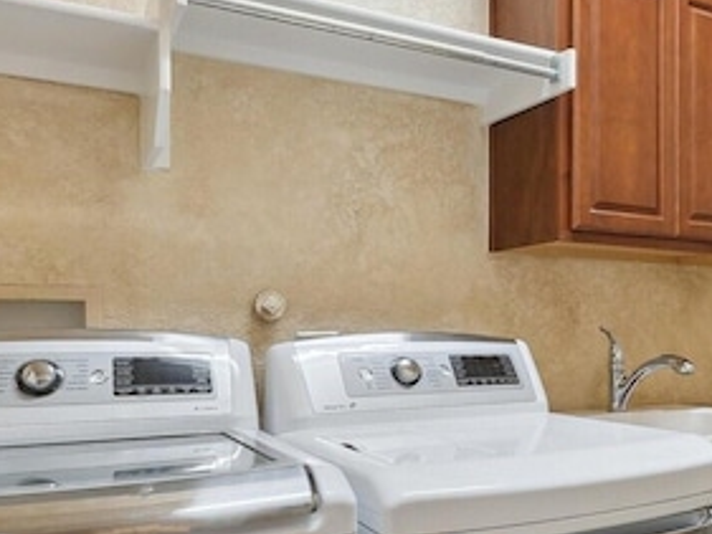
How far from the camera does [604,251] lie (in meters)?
2.11

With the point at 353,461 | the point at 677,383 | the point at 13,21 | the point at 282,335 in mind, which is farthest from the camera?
the point at 677,383

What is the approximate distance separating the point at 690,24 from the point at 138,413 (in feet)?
5.68

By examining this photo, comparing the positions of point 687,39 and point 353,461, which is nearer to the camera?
point 353,461

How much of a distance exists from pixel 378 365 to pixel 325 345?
121 mm

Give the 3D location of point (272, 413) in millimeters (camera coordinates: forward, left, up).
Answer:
(1557, 169, -311)

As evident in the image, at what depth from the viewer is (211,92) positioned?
180 centimetres

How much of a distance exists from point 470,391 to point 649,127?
0.88m

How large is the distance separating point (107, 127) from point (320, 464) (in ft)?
3.28

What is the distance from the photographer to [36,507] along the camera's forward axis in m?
0.84

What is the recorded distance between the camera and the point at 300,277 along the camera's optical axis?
1839 mm

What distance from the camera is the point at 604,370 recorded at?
7.21ft

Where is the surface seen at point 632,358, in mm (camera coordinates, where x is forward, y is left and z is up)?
(2251, -876, -290)

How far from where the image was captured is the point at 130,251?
1.69 m

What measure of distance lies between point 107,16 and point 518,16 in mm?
1063

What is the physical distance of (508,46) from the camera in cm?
174

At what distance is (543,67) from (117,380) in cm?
118

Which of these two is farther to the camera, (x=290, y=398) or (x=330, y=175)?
(x=330, y=175)

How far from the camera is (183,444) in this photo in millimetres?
1269

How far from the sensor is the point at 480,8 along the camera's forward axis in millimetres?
2133

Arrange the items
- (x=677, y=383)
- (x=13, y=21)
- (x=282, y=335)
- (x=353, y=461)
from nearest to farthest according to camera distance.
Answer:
1. (x=353, y=461)
2. (x=13, y=21)
3. (x=282, y=335)
4. (x=677, y=383)

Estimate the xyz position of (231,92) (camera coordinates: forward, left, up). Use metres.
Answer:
(1.82, 0.28, 0.40)

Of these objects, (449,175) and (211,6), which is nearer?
(211,6)
